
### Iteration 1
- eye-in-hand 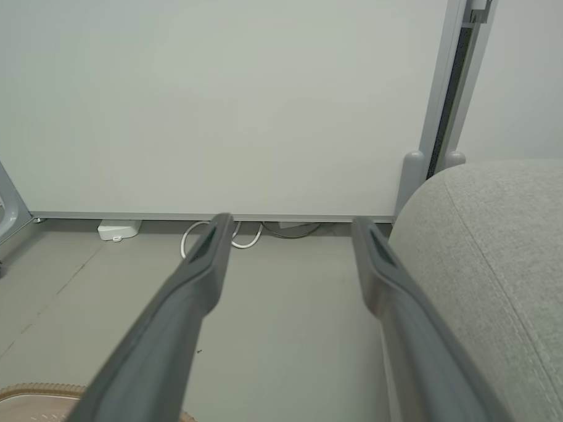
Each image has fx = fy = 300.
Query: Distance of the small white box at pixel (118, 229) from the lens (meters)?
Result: About 0.789 m.
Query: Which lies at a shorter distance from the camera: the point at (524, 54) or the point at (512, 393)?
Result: The point at (512, 393).

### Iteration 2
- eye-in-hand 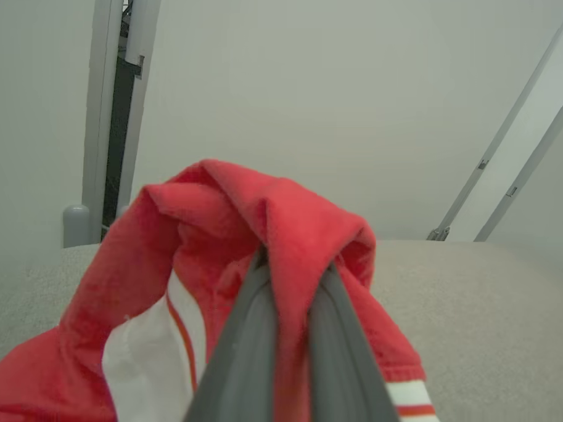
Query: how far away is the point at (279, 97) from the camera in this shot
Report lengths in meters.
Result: About 0.562 m.
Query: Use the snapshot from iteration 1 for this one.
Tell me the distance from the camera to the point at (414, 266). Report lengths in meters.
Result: About 0.293 m.
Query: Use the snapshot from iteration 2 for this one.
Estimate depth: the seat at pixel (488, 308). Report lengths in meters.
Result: About 0.373 m.
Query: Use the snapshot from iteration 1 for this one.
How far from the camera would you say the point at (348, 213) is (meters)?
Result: About 0.694 m.
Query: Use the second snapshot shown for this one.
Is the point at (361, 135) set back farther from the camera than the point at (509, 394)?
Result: Yes.
